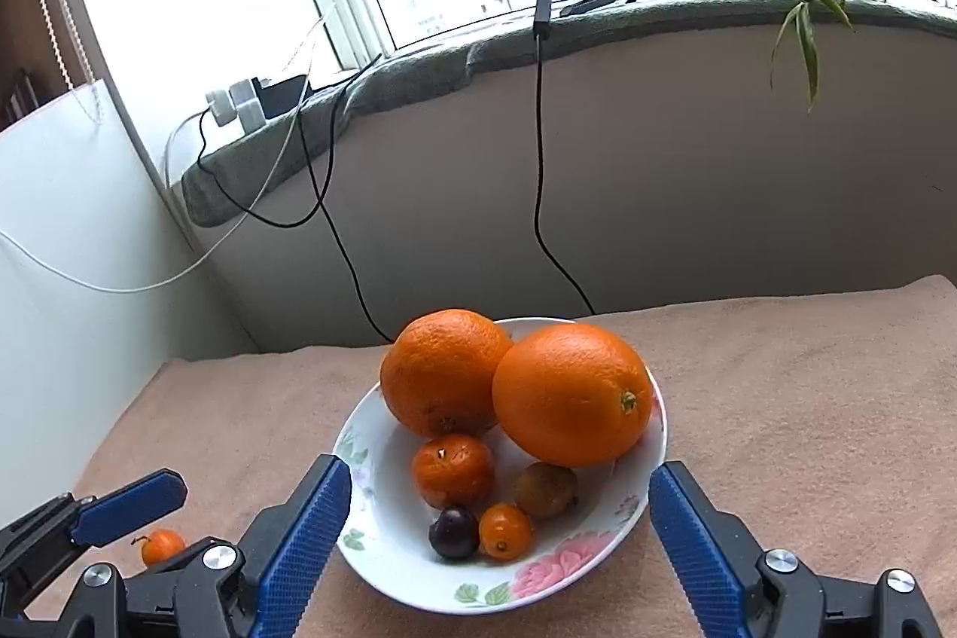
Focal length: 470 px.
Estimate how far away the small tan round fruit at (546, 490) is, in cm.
20.9
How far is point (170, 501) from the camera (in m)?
0.154
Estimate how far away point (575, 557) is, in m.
0.169
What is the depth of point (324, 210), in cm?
45.7
